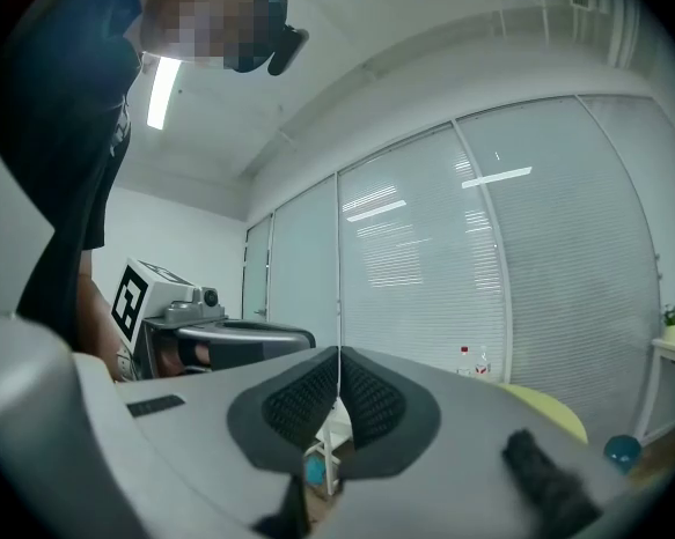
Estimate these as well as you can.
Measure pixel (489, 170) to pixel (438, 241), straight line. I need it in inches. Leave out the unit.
22.4
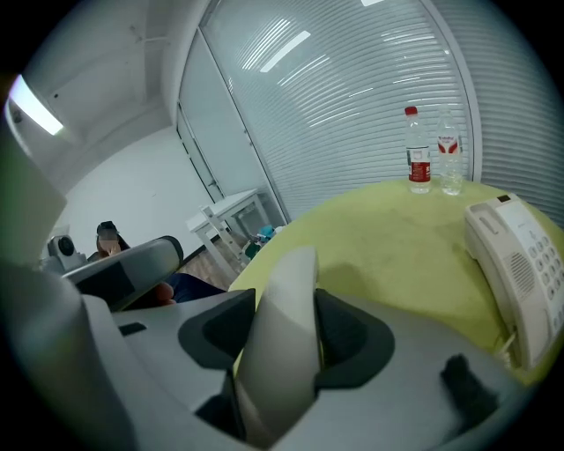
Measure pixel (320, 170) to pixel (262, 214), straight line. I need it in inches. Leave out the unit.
26.4
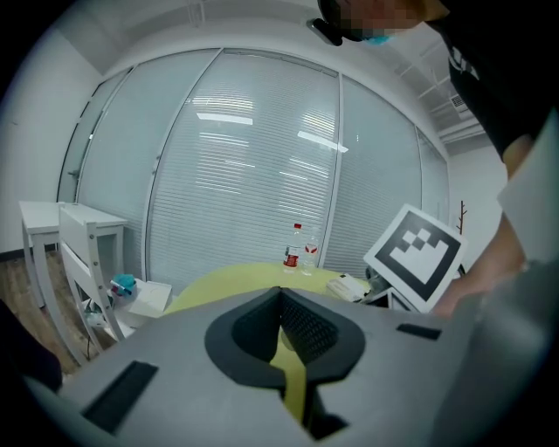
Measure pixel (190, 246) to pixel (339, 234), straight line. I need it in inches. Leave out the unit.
36.1
